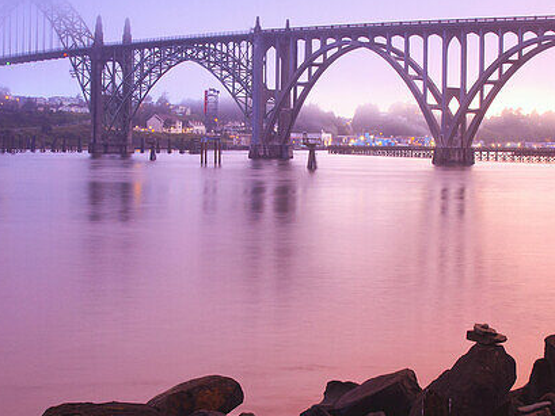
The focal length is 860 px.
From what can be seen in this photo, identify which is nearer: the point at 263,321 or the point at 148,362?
the point at 148,362

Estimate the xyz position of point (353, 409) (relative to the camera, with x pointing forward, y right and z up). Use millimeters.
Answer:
(6617, 597, -1534)

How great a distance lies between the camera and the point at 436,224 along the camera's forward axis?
26125 millimetres

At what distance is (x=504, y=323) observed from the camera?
1122 centimetres

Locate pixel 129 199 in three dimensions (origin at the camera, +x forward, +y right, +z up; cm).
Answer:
(3823, -628, 40)

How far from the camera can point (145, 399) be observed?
8299 millimetres

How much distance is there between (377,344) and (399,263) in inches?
291

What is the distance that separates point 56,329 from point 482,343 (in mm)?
6810

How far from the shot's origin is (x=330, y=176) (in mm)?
66112

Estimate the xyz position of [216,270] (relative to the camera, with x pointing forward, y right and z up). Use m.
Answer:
(16.85, -1.12, -1.18)

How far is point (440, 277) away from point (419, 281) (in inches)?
23.4

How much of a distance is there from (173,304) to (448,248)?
339 inches

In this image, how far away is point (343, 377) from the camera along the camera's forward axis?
8.93 m

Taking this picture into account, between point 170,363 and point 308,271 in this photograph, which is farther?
point 308,271

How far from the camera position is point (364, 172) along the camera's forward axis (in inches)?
3008

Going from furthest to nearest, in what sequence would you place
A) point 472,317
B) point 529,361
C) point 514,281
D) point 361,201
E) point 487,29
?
point 487,29 → point 361,201 → point 514,281 → point 472,317 → point 529,361

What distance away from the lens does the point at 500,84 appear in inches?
2821

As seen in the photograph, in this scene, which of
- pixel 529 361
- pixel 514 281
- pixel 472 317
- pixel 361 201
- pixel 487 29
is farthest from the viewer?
pixel 487 29

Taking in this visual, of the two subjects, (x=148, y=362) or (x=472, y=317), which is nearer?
(x=148, y=362)

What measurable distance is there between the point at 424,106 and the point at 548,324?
6475 cm

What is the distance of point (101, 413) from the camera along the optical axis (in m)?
5.75

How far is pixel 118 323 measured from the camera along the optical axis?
11.9 metres

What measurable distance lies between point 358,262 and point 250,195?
23.2 meters
